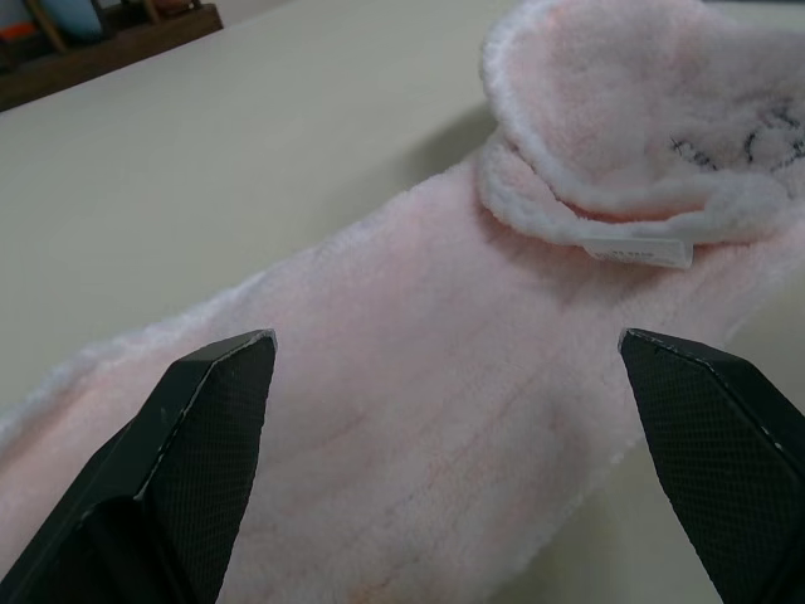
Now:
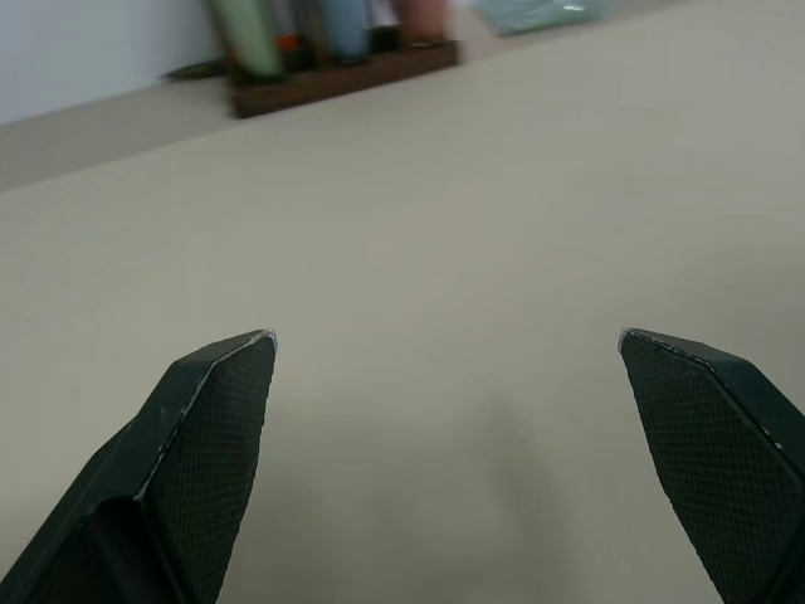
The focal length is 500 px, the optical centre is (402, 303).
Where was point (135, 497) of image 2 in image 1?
on the gripper
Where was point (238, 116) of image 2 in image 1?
out of view
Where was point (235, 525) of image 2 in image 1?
on the gripper
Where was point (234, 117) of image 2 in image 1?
out of view
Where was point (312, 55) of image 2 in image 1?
[48, 40]
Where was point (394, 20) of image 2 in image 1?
out of view
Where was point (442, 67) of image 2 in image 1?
[200, 34]
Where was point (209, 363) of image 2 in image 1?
on the gripper
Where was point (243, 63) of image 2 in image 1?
out of view
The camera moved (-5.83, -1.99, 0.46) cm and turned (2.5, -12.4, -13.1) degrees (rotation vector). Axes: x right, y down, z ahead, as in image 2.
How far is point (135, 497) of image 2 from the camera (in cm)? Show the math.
Same point in image 1: it moves with the camera, so can't triangulate
Estimated depth ~ 5.5 cm
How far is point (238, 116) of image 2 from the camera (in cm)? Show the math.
Same point in image 1: out of view, so can't triangulate
Estimated depth ~ 41.6 cm
